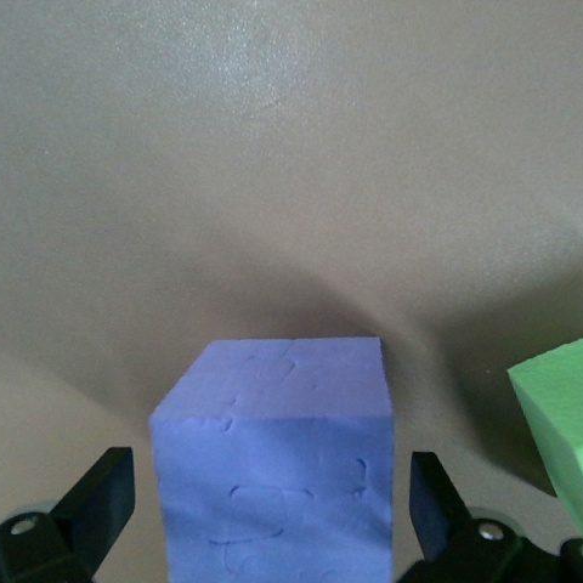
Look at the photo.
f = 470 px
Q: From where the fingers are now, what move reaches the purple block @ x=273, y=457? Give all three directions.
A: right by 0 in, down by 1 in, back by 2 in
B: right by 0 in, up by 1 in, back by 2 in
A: B: right by 0 in, up by 1 in, back by 2 in
